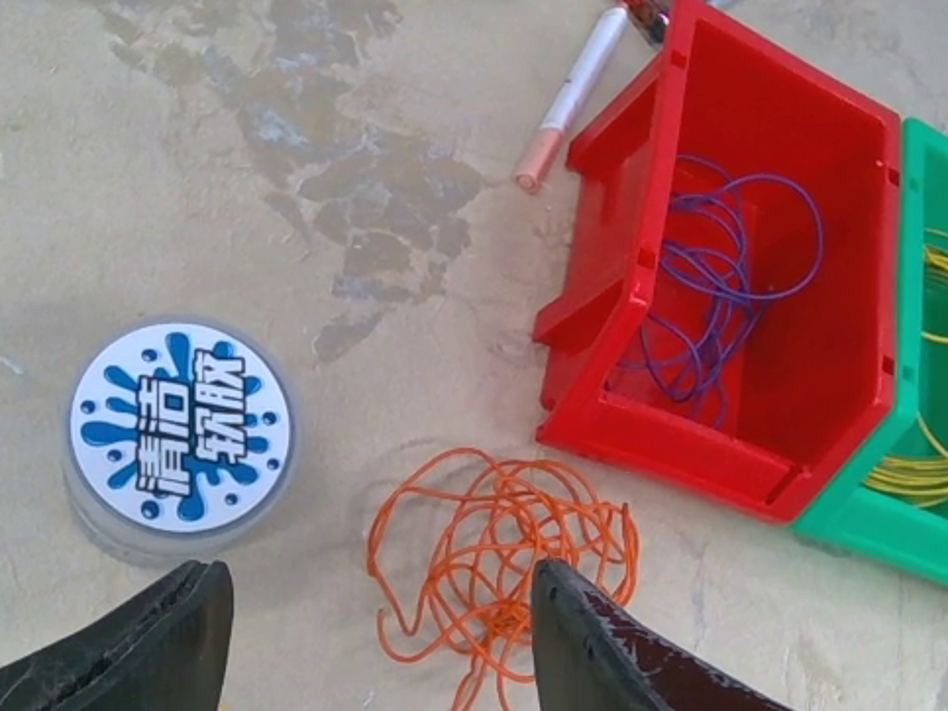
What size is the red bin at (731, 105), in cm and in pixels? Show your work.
Real size ≈ 18.1 cm
Opposite edges: (661, 476), (803, 62)
Size in the image = sqrt((803 - 661)^2 + (476 - 62)^2) = 438 px
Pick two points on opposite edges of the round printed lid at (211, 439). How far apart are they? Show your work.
Real size ≈ 5.9 cm
Opposite edges: (67, 439), (293, 439)
Size in the image = 293 - 67 = 226 px
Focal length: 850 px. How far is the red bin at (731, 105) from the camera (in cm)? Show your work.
Distance from the camera = focal length * real size / size in the image = 850 * 18.1 / 438 = 35.1 cm
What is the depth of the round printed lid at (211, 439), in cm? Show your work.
Distance from the camera = focal length * real size / size in the image = 850 * 5.9 / 226 = 22.2 cm
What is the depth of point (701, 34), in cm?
33.3
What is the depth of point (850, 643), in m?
0.387
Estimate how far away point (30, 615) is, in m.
0.267
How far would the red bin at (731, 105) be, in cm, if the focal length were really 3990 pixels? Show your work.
Distance from the camera = focal length * real size / size in the image = 3990 * 18.1 / 438 = 164.9 cm
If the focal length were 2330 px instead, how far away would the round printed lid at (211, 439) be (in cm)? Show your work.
Distance from the camera = focal length * real size / size in the image = 2330 * 5.9 / 226 = 60.8 cm
